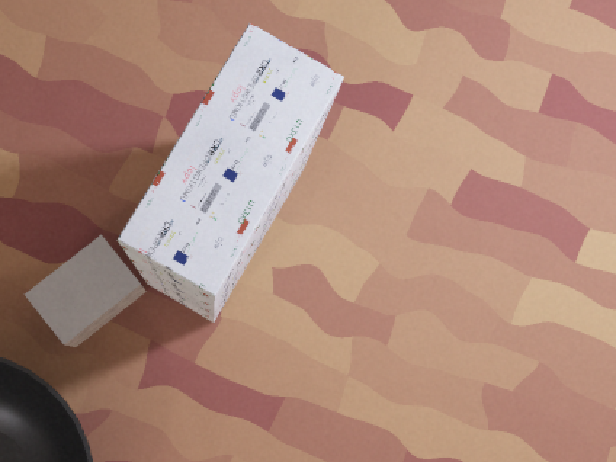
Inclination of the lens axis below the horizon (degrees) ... 78
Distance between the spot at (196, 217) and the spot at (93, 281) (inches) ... 6.8
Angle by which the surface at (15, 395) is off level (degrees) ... 42
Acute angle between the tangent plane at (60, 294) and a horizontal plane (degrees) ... 0
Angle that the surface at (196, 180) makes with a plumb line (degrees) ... 90
